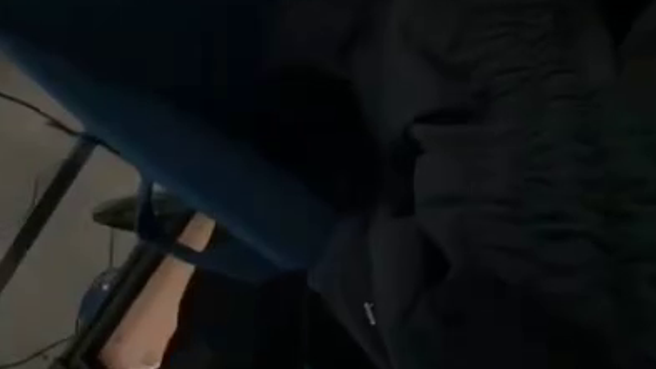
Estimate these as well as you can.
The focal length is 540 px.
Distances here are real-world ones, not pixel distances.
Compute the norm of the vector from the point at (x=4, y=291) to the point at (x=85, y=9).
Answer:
About 64.1 inches.
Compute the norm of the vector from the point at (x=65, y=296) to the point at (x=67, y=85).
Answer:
About 58.5 inches.
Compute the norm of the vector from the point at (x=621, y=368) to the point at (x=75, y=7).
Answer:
About 10.5 inches.
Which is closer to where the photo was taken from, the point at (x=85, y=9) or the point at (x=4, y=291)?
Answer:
The point at (x=85, y=9).
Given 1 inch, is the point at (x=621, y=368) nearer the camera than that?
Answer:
No.
